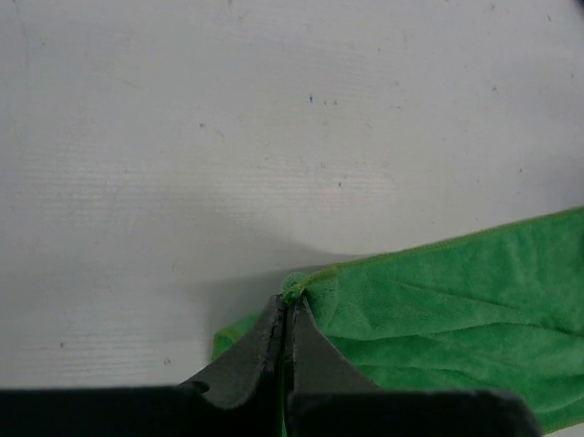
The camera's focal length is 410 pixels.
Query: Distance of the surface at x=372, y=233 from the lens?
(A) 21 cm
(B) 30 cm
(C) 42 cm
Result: B
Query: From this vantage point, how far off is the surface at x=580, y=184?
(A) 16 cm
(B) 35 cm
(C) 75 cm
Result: B
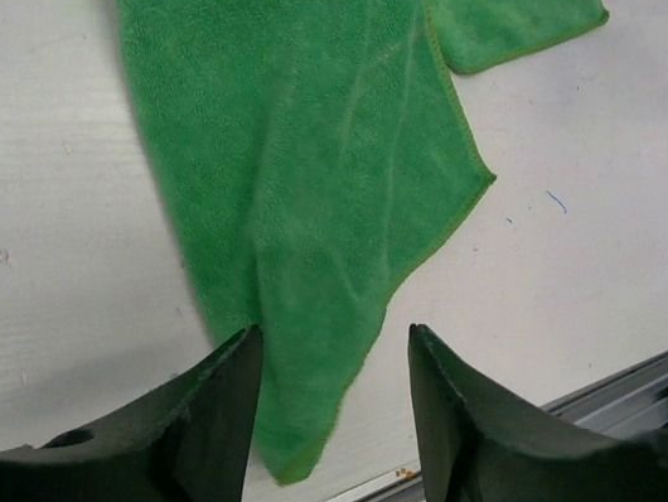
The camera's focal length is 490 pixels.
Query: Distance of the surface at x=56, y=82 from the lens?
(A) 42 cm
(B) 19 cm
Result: B
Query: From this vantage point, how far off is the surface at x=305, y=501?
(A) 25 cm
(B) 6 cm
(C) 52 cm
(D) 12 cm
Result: A
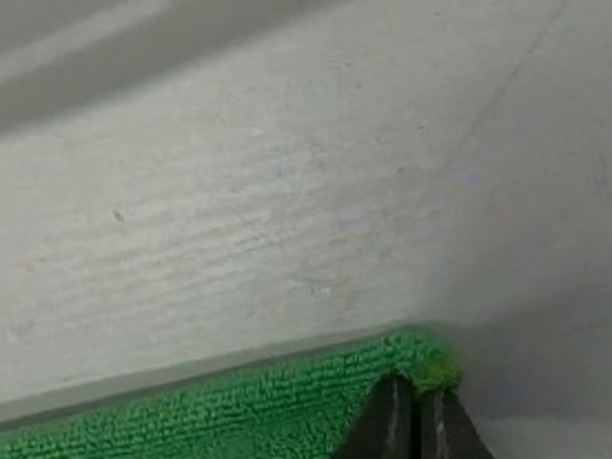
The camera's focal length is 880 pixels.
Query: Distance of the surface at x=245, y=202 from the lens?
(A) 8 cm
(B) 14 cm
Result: B
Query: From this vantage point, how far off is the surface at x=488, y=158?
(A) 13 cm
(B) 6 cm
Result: A
